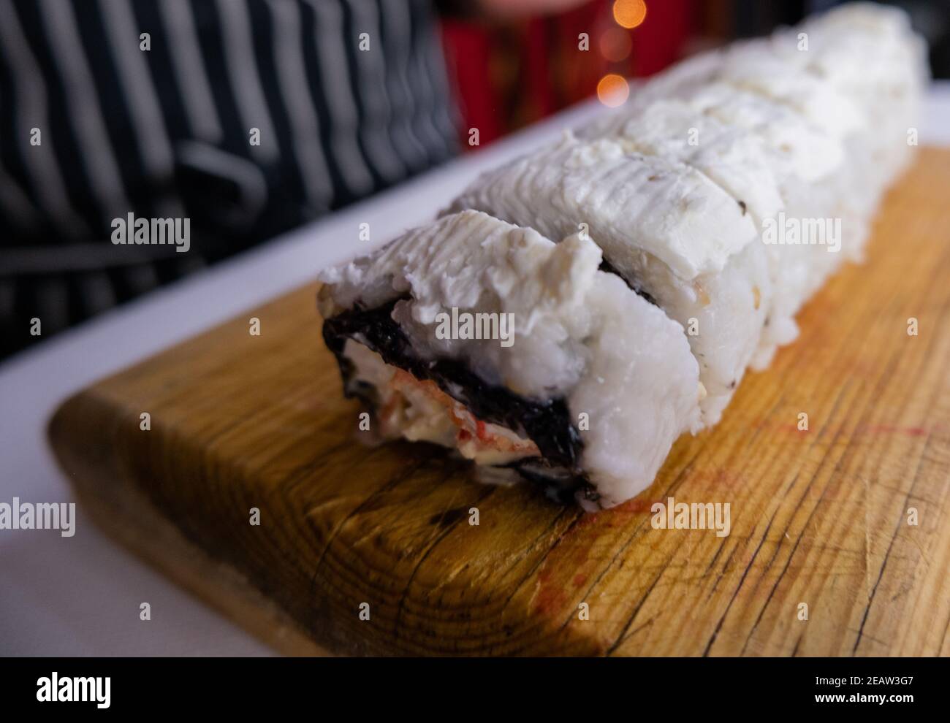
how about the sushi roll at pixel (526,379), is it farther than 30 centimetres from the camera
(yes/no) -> No
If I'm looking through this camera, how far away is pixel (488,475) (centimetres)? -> Roughly 17.5 centimetres from the viewpoint.
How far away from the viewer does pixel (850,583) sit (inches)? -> Pixel (850,583) sits about 6.1 inches away.
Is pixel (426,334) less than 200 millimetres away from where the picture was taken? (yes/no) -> Yes
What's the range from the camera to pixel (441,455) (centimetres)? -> 18.2 centimetres.
